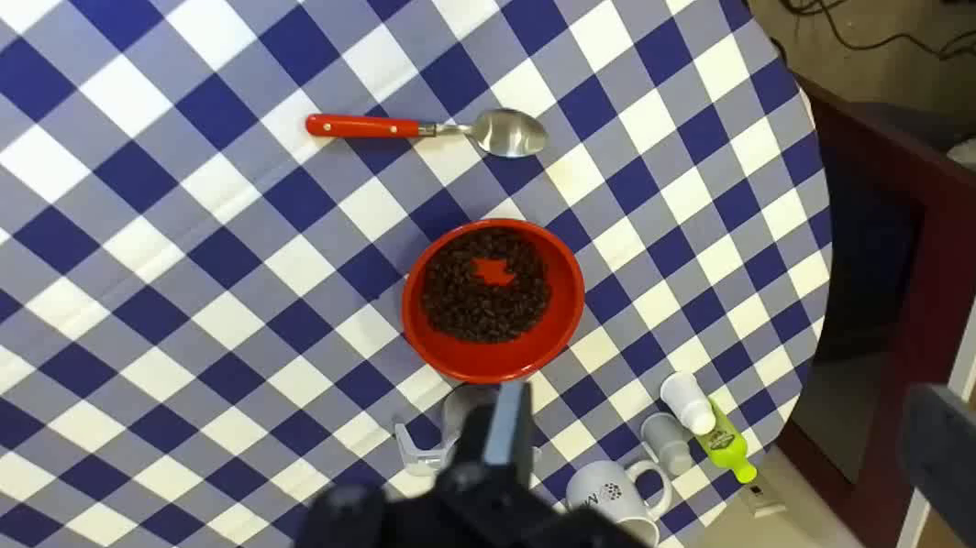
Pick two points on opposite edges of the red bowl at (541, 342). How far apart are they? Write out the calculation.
True size ≈ 16.3 cm
Edges: (402, 301), (583, 301)
Size in the image = 583 − 402 = 181 px
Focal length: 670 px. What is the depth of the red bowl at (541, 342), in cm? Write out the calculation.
Depth = focal length × true size ÷ size in the image = 670 × 16.3 ÷ 181 = 60.3 cm
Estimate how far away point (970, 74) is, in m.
1.630
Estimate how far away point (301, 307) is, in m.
0.601
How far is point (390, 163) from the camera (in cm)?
56.5
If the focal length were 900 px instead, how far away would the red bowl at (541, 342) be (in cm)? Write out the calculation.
Depth = focal length × true size ÷ size in the image = 900 × 16.3 ÷ 181 = 81.0 cm
